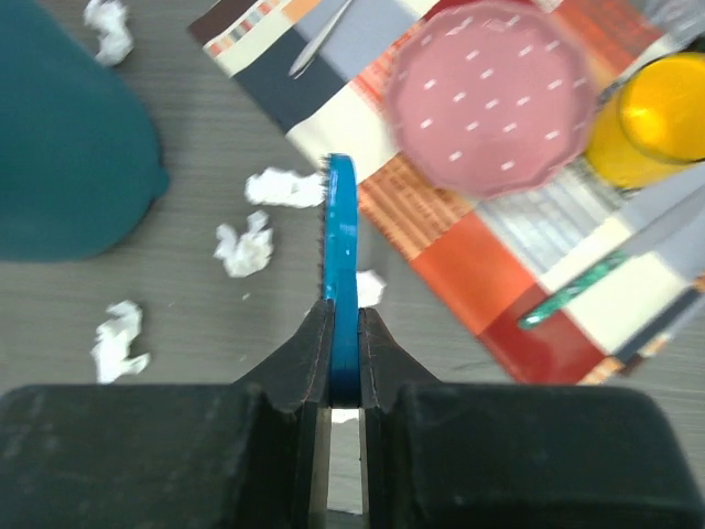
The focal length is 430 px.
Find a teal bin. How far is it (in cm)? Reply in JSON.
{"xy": [82, 171], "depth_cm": 33.2}
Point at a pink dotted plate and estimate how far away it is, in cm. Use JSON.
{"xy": [490, 101], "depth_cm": 41.8}
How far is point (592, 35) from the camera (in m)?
0.417
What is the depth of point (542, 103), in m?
0.413
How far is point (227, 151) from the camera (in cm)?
45.5
